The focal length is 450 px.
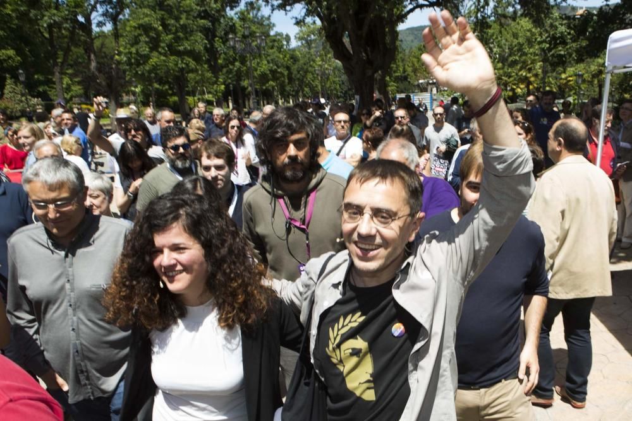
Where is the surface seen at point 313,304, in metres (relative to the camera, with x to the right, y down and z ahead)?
(-0.01, 0.37, 1.77)

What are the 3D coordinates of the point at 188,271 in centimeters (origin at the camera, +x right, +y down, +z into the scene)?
(-54, 26, 192)

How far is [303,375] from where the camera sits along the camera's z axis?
1.80 meters

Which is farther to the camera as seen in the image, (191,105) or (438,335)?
(191,105)

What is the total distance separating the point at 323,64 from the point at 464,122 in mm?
46759

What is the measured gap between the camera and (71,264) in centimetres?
236

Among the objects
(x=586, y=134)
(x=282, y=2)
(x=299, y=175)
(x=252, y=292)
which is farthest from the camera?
(x=282, y=2)

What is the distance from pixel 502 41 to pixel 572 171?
40.1 meters

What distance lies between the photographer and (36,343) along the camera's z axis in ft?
8.23

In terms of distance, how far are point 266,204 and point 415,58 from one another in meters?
71.0

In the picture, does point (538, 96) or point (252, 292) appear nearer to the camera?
point (252, 292)

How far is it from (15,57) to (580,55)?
148 ft

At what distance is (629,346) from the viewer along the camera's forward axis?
4.15m

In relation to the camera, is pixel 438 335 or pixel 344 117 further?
pixel 344 117

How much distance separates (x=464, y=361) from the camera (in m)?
2.16

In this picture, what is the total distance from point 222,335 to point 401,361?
31.5 inches

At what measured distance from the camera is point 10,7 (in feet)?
87.7

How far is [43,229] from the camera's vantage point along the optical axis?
7.92 ft

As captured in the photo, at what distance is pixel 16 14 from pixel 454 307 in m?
34.1

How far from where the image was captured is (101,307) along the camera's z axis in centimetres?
240

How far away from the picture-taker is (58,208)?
232 centimetres

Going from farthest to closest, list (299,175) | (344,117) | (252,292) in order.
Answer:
(344,117)
(299,175)
(252,292)

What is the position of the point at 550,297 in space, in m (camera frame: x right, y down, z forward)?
(1.64, 0.61, 3.19)
